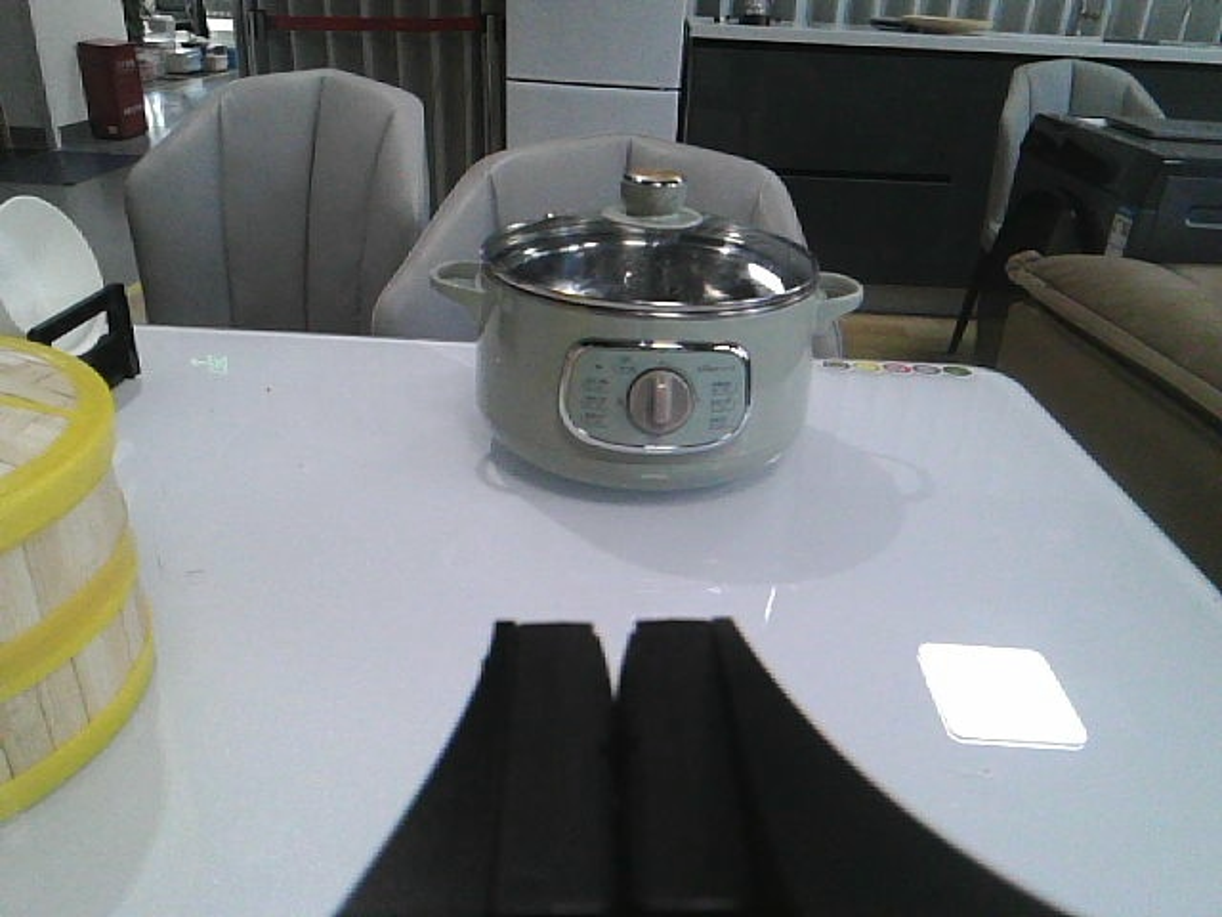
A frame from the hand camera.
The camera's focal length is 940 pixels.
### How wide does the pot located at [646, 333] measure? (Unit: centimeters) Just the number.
24.9

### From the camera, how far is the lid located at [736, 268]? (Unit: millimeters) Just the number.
655

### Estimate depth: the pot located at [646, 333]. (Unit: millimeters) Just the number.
564

